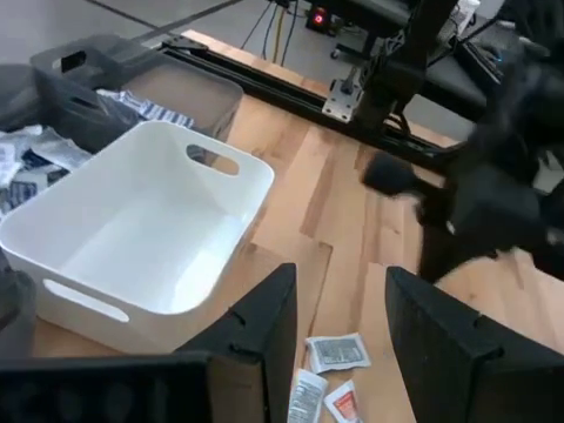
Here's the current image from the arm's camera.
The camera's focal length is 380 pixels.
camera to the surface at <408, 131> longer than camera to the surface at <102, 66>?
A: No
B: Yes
B
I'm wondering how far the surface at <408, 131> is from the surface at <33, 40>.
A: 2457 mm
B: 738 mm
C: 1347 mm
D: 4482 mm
A
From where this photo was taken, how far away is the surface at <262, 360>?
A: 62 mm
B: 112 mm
A
